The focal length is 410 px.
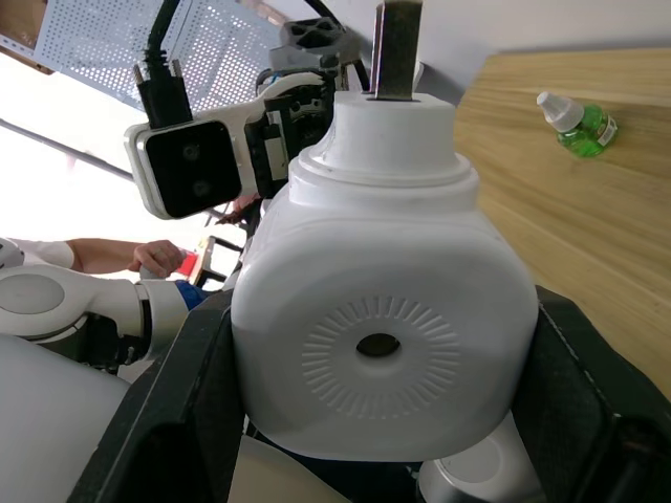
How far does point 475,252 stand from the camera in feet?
0.221

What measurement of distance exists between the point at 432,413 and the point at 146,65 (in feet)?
0.609

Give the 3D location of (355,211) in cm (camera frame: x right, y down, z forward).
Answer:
(0.3, -0.7, 7.1)

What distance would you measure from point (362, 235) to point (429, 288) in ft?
0.048

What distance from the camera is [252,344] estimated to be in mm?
74

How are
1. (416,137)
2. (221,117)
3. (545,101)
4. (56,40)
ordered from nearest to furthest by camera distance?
(416,137) < (221,117) < (545,101) < (56,40)

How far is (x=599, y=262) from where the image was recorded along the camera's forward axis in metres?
0.352

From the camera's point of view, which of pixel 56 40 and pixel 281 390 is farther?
pixel 56 40

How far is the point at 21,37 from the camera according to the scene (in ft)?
3.781

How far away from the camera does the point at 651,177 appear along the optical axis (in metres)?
0.344

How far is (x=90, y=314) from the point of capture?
0.939ft

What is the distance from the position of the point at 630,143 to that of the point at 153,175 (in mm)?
406

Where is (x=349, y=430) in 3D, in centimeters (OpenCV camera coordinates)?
(0.3, 3.7, 8.5)

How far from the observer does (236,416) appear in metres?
0.080

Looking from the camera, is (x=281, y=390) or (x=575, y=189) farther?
(x=575, y=189)

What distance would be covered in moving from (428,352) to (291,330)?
26mm

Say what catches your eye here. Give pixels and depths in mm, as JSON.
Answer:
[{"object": "table", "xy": [587, 231], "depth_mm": 376}, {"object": "heater", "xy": [381, 334], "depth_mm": 78}]

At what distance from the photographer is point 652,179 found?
0.343 m
